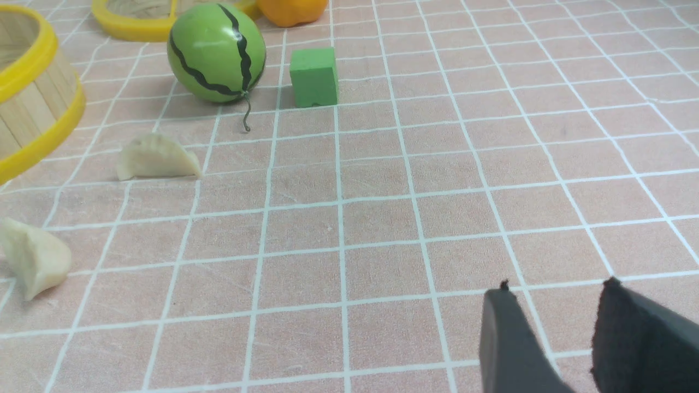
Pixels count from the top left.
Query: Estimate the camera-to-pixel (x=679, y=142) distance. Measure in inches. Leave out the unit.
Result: 13.6
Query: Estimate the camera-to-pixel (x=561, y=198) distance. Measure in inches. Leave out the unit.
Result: 12.4
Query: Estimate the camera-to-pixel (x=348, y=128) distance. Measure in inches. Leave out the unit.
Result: 15.3
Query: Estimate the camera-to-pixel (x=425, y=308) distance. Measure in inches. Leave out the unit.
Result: 10.3
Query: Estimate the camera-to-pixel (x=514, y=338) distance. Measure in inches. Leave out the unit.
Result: 3.5
